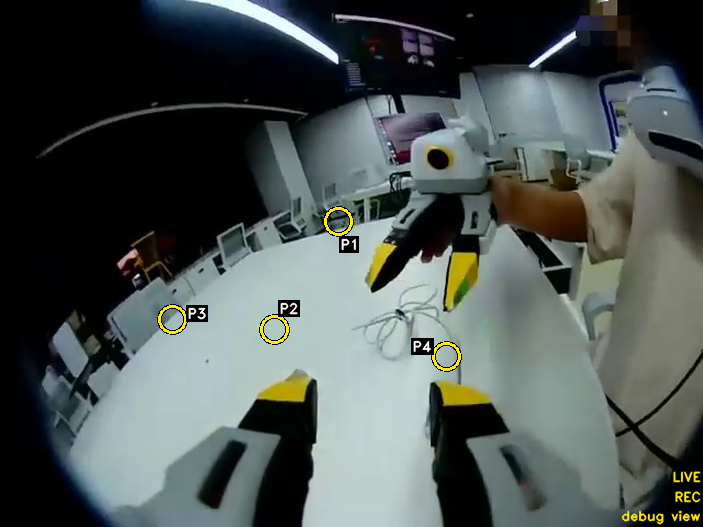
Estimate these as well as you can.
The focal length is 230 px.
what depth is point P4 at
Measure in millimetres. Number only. 239
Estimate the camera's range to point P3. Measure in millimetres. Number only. 683
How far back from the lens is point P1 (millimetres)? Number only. 4164
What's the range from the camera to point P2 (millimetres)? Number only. 403
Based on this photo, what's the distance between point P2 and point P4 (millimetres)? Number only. 313
